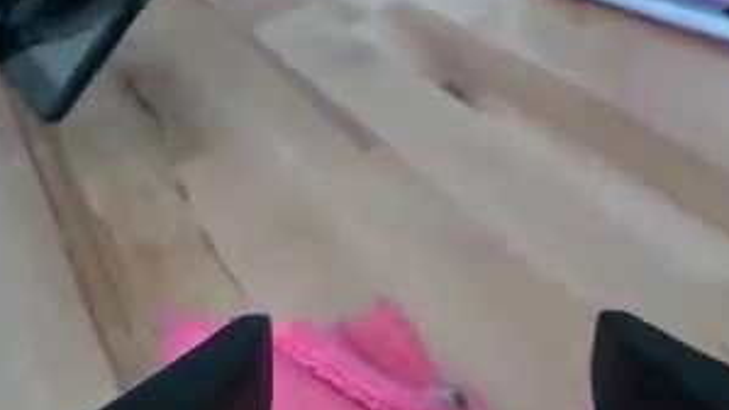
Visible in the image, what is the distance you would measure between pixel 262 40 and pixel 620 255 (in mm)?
283

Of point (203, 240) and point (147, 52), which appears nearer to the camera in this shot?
point (203, 240)

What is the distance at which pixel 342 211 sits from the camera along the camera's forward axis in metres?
0.339

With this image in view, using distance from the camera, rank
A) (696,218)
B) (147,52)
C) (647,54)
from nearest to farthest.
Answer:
(696,218), (647,54), (147,52)

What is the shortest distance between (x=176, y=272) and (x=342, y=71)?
158mm

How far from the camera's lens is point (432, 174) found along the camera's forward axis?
13.58 inches

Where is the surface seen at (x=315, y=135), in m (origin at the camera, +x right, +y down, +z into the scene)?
(-0.024, -0.034, 0.389)

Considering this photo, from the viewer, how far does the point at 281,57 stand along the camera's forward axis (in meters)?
0.464

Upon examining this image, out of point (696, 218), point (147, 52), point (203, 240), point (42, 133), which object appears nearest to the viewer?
point (696, 218)

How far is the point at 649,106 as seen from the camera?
348mm

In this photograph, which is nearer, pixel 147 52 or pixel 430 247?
pixel 430 247

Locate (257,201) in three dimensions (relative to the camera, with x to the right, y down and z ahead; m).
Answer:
(-0.048, -0.002, 0.358)

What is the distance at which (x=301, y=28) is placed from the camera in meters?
0.488

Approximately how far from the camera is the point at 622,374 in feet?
0.308

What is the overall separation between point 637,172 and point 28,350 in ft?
0.832

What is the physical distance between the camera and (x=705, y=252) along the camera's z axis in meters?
0.275

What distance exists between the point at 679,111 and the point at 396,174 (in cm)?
12.5

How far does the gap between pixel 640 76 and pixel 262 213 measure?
0.184 m

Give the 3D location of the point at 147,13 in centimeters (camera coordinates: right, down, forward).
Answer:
(-15.4, -13.6, 56.5)

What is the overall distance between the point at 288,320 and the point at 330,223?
54 millimetres

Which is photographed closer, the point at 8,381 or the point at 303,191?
the point at 8,381

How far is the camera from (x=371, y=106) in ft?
1.313

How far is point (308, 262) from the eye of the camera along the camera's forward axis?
1.045ft
